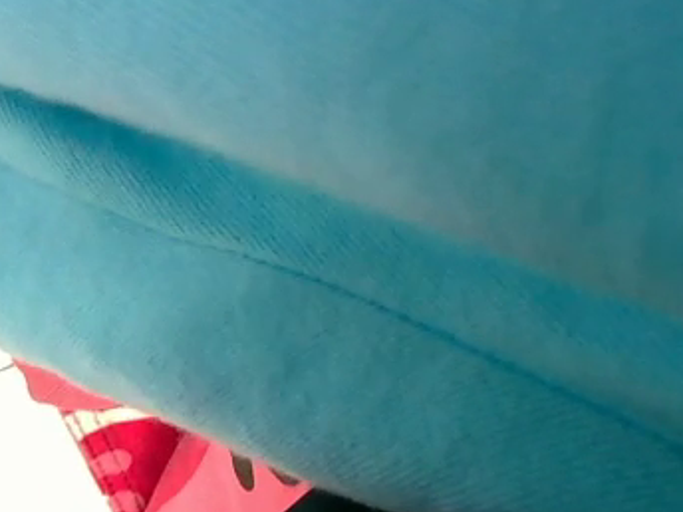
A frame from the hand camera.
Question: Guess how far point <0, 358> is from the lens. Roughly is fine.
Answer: 26 centimeters

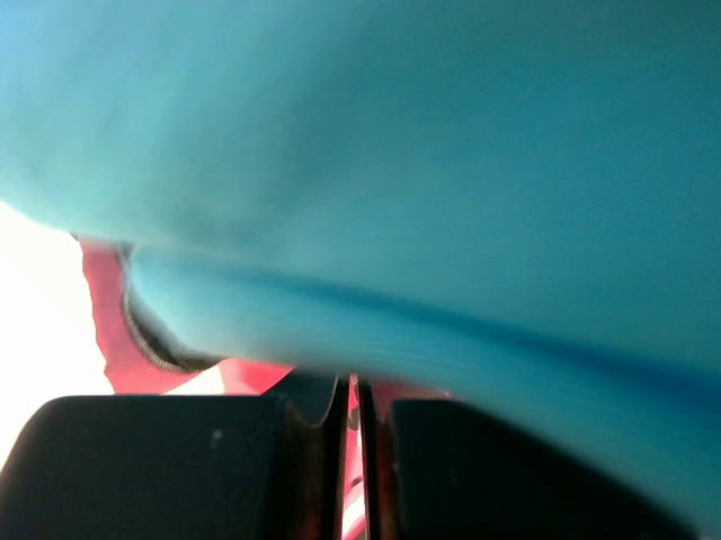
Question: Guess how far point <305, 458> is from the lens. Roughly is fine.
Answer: 5 centimeters

